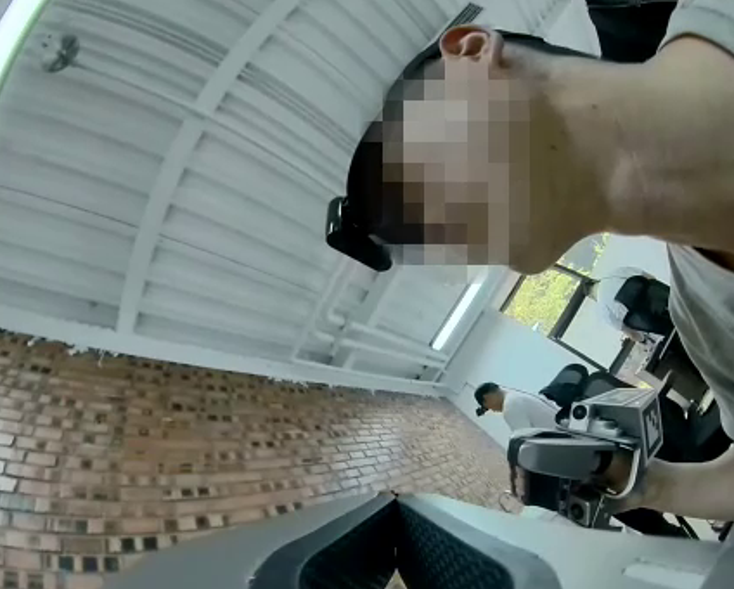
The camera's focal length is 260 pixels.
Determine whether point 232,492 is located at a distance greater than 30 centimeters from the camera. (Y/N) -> Y
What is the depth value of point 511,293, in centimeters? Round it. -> 336
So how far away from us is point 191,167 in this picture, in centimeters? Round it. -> 135
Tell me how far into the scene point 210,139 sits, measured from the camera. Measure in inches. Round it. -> 53
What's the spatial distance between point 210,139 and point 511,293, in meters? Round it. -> 3.61
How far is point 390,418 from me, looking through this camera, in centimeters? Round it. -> 190
